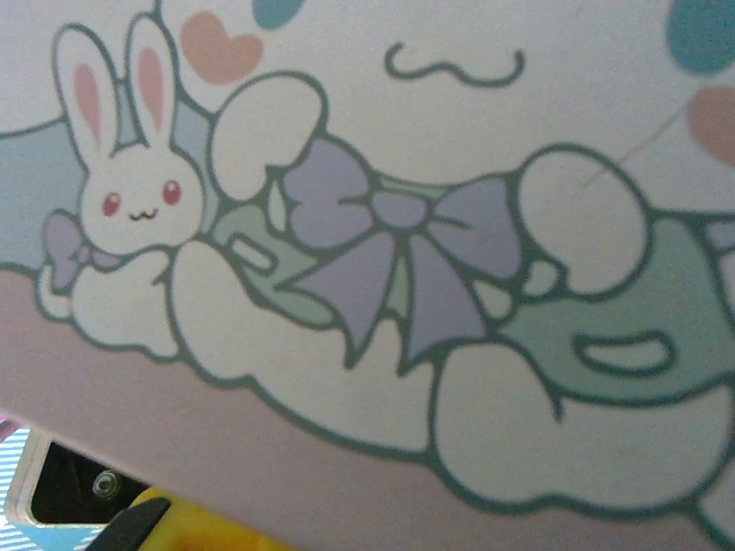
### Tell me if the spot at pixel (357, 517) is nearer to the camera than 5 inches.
yes

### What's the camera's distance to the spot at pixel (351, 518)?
around 2.1 inches

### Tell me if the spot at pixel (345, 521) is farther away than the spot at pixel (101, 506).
no

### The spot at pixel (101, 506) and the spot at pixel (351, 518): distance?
around 5.3 inches

